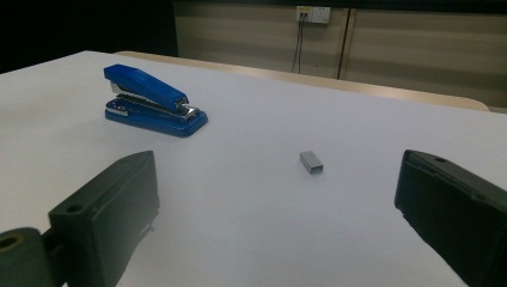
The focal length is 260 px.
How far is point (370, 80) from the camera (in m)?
1.41
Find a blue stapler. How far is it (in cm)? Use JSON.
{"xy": [150, 107], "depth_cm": 30.8}
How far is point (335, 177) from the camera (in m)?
0.23
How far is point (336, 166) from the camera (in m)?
0.24
